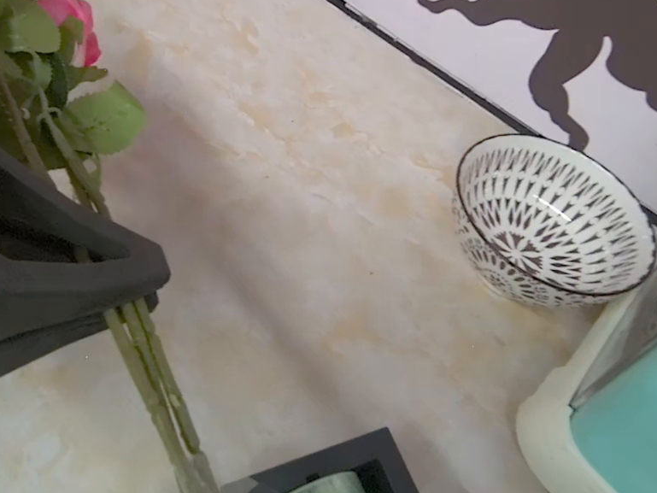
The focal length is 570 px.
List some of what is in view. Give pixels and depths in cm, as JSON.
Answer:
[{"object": "bouquet", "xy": [102, 118], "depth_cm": 22.9}, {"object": "worktop", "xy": [324, 84], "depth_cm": 48.2}]

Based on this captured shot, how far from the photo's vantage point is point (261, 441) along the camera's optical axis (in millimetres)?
301

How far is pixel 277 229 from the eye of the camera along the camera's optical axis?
15.08 inches

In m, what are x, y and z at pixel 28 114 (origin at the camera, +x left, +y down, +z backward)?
(0.121, -0.050, -0.213)

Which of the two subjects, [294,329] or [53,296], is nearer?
[53,296]

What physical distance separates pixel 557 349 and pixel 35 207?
0.32 m

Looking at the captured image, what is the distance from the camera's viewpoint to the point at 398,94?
49.5 centimetres

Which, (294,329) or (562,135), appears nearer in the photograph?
(294,329)

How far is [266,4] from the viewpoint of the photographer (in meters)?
0.53

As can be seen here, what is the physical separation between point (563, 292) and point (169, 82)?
0.31 m

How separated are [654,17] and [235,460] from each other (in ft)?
1.36

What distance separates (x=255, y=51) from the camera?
19.24 inches

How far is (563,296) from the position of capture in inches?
13.21

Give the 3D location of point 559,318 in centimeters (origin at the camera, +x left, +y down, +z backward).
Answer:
(-14.2, 4.1, -39.8)

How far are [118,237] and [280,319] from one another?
0.569 ft

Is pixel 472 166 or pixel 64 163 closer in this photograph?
pixel 64 163

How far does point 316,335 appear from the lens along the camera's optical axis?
345 mm

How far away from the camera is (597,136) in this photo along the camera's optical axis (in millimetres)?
516
